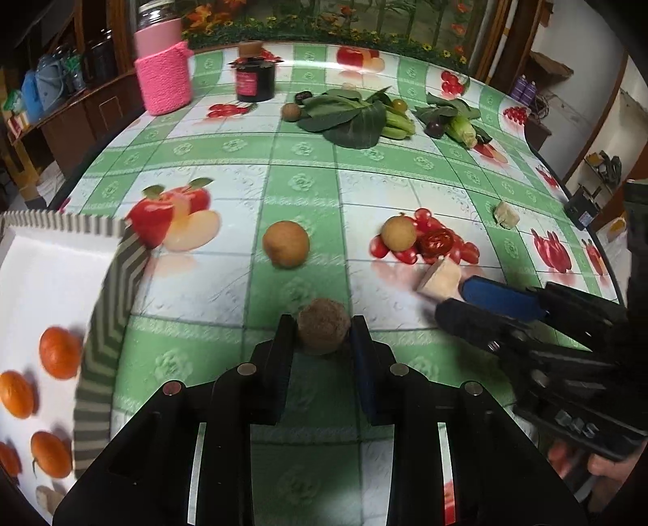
Q1. Using a depth slice that isolates whichever of the round brown fruit at (285, 243) and the dark jar is nearer, would the slice exclude the dark jar?
A1. yes

Q2. If you widened the canvas to add room next to the red date on the side away from the round brown fruit at (285, 243), which edge would you extend, right or left?
A2. right

Q3. Making a collage where they overlap and the real depth order is kept, which of the dark jar or the red date goes in front?
A3. the red date

Q4. Reading the picture downward from its upper edge, which comes last, the round brown fruit at (285, 243) or the dark jar?
A4. the round brown fruit

Q5. Scanning the photo bottom row first and moving up, which gets encountered earlier, the round brown fruit at (285, 243) or the dark jar?
A5. the round brown fruit

Q6. Does hugging the left side of the frame give more or less clearance from the red date than hugging the right side?
A6. more

